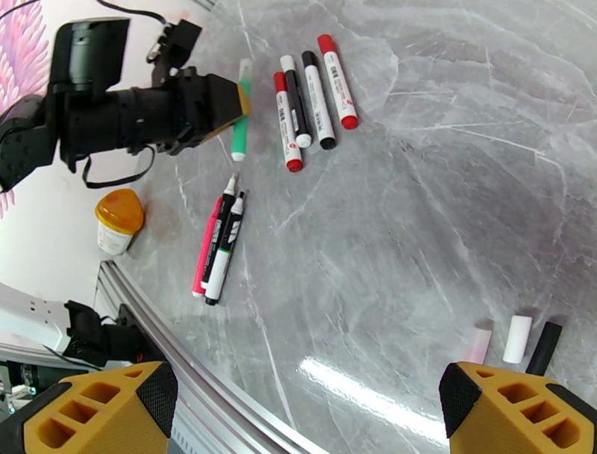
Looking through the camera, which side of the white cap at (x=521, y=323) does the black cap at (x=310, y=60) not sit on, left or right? right
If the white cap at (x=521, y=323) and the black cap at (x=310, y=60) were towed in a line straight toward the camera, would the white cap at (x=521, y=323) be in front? yes
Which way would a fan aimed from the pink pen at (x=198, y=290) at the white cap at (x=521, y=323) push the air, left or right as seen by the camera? right
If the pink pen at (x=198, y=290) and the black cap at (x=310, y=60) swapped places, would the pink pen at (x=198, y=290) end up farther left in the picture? no
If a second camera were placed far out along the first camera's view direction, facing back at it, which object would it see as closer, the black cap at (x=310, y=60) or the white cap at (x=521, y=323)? the black cap
